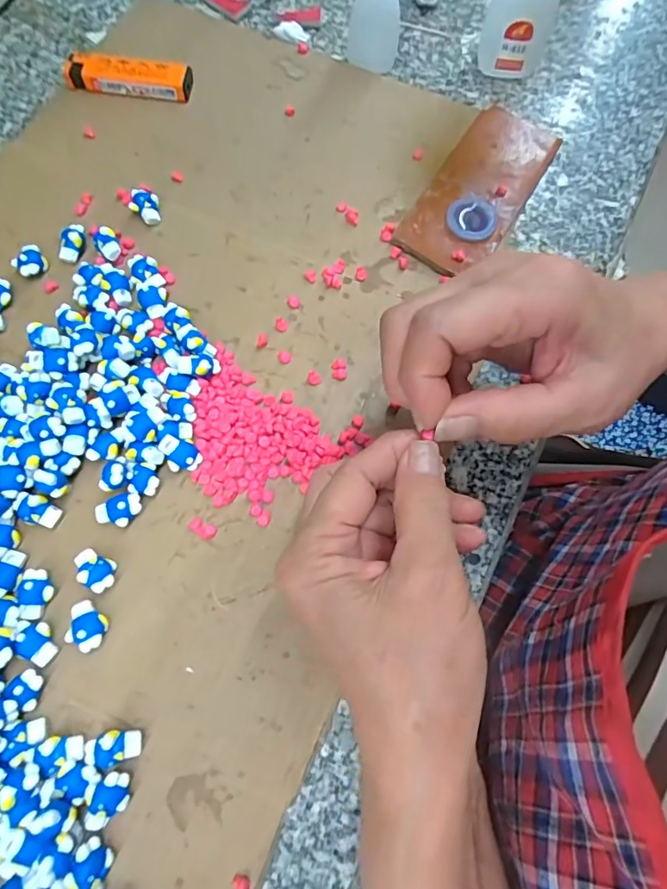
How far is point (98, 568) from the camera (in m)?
0.23
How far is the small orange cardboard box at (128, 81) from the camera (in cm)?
33.3
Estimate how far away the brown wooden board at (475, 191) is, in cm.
32.1
